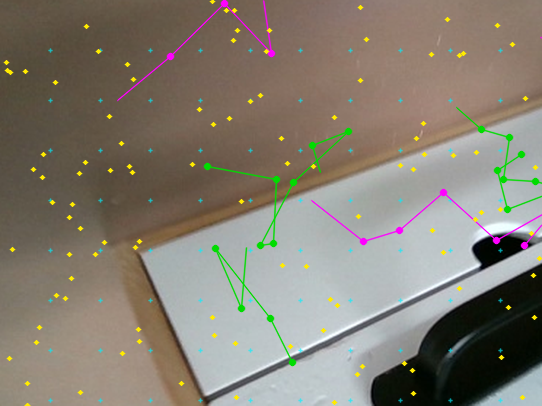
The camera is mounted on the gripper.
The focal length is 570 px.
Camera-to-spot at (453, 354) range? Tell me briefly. Close to 20.3 cm.
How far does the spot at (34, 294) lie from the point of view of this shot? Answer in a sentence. The spot at (34, 294) sits about 30.5 cm away.
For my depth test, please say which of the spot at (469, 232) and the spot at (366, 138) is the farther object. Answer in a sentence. The spot at (366, 138) is further away.
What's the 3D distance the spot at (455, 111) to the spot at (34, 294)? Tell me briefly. Estimated: 27.6 cm.
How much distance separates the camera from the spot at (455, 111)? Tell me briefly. Somewhere near 37.0 cm.
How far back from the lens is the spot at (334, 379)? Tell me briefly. Around 22.4 cm.
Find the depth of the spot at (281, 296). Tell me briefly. Depth: 27.0 cm.
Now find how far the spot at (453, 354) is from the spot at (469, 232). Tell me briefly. About 10.2 cm, straight-line.
